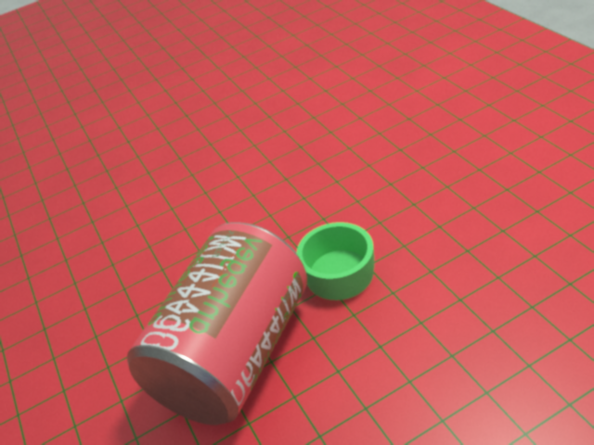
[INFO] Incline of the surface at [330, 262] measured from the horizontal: 0 deg
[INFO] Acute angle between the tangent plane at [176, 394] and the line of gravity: 0 deg
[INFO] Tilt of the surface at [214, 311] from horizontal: 23 deg
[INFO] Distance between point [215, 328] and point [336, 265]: 135mm
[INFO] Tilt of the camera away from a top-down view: 48 deg
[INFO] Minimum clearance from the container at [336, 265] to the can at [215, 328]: 5mm
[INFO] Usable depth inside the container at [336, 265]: 23mm
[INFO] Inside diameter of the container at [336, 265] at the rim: 46mm
